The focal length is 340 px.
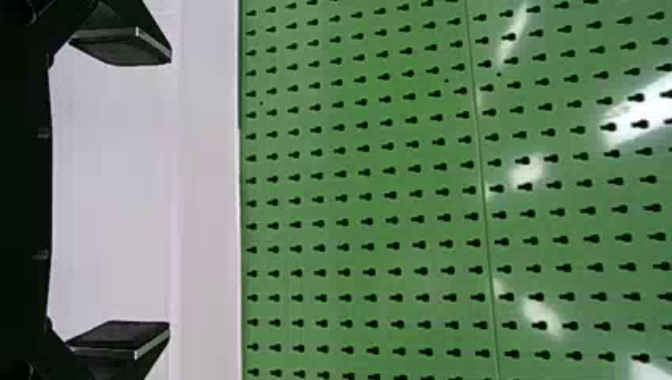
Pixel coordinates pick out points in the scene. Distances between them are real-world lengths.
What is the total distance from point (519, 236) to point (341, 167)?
0.358 meters

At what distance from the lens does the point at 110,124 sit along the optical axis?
1.544 ft

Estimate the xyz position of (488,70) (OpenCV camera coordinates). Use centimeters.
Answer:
(29.5, -24.0, 66.4)

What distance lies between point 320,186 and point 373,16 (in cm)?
38.0

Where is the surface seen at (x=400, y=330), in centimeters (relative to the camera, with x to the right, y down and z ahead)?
(11.7, 25.8, 64.1)

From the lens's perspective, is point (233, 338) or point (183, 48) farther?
point (233, 338)

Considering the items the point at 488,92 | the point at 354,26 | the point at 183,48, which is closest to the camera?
the point at 183,48

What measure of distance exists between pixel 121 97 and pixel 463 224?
59.9 cm

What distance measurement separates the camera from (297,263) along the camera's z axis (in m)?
0.700

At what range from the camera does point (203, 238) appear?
0.604 metres

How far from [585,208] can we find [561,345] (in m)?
0.243

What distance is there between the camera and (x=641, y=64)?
60.9cm

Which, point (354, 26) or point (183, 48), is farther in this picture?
point (354, 26)

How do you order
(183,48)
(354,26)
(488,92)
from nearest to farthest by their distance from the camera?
(183,48)
(488,92)
(354,26)

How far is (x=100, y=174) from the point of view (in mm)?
461

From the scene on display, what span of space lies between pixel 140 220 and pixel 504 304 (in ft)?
2.025

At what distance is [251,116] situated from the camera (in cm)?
76.7

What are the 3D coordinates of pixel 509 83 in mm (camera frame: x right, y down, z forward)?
(330, -212, 653)

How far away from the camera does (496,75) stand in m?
0.660

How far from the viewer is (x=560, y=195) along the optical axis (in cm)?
61.1

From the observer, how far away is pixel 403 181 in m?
0.675

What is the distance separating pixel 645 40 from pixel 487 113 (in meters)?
0.297

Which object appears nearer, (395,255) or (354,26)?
(395,255)
